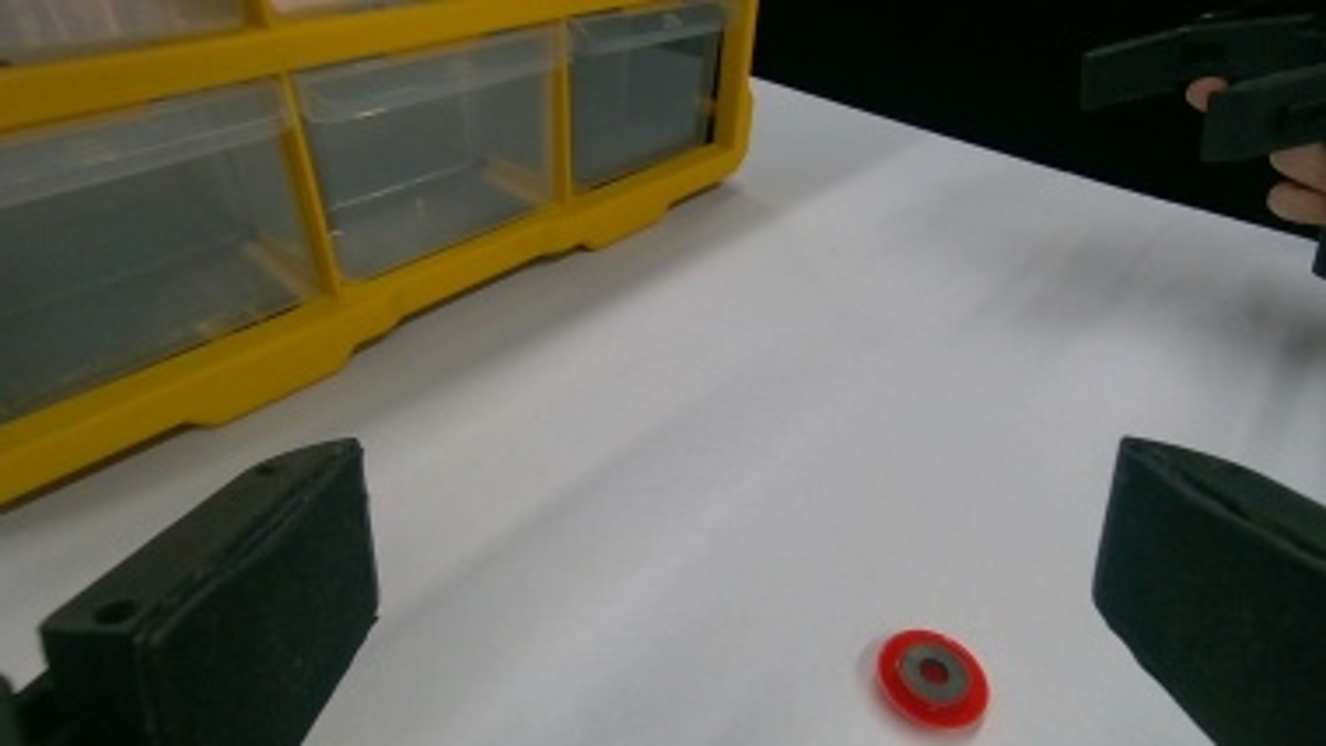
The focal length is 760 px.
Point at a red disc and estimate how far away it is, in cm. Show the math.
Pixel: (935, 684)
Opposite edges: (879, 679), (984, 679)
Apparent size = 984 - 879 = 105 px
True size ~ 2.8 cm
Depth = focal length * true size / apparent size = 760 * 2.8 / 105 = 20.3 cm
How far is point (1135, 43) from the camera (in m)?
0.329
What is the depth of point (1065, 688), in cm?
20.9
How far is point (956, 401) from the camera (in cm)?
30.5
